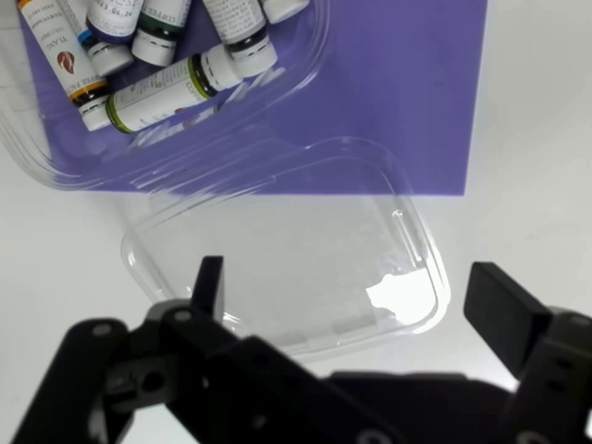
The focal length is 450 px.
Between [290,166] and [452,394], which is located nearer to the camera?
[452,394]

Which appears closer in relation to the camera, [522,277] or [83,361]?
[83,361]

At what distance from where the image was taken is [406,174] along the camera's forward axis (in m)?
0.259

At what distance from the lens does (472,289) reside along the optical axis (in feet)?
0.532

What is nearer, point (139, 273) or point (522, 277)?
point (522, 277)

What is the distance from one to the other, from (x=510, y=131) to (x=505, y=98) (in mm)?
17

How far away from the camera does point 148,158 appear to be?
286 millimetres

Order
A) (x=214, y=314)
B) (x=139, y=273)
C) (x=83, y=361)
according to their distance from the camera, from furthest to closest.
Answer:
1. (x=139, y=273)
2. (x=214, y=314)
3. (x=83, y=361)

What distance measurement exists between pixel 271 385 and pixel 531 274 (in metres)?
0.228

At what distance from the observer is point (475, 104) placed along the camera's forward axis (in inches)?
9.38

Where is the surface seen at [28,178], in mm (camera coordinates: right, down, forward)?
(-192, -31, 312)

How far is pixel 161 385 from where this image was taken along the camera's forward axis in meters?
0.113

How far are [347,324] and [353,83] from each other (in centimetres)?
15.4

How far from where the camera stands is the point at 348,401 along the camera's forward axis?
79 mm

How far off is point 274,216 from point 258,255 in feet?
0.102

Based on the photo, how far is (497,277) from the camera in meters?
0.147

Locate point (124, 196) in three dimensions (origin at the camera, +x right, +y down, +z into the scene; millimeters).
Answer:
(-118, -18, 302)

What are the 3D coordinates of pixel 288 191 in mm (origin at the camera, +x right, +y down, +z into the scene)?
(-5, -19, 277)

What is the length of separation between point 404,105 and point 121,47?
155 mm

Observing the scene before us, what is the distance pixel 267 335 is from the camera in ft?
1.057

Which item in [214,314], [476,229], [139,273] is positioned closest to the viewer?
[214,314]

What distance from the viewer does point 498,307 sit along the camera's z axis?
0.144 meters

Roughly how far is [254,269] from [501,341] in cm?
18.5
